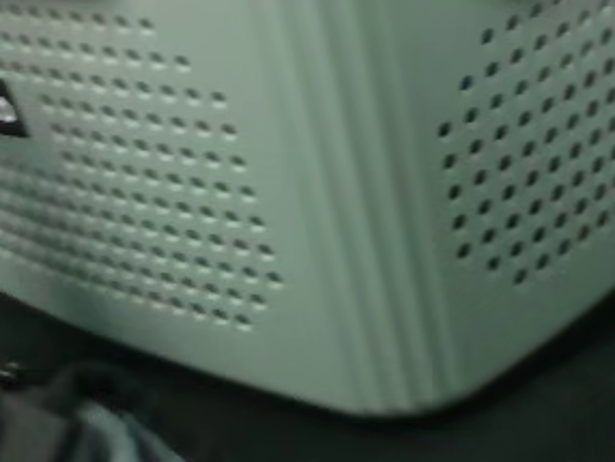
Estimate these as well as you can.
distance from camera to pixel (9,284): 518 mm.
distance from camera to pixel (594,215): 408 mm.
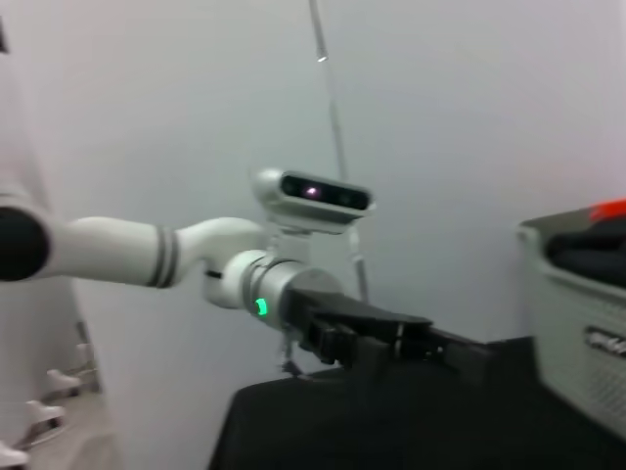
distance from camera to pixel (242,148): 753 mm.
distance from camera to pixel (496,90): 758 mm.
